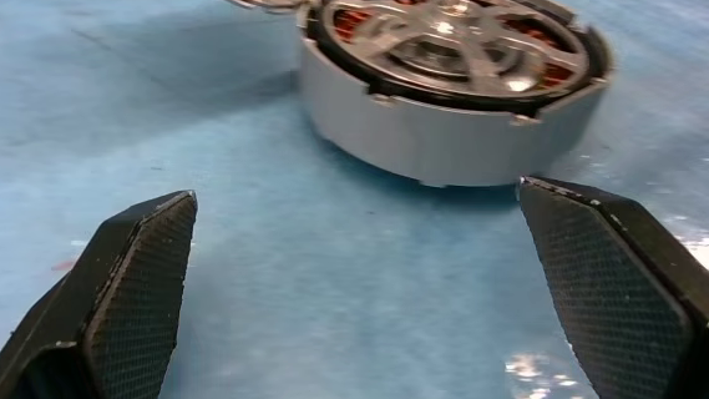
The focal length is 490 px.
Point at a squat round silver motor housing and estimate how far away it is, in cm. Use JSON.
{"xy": [469, 84], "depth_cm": 13.0}
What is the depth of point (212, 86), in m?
0.183
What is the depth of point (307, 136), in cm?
16.5
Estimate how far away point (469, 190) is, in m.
0.149
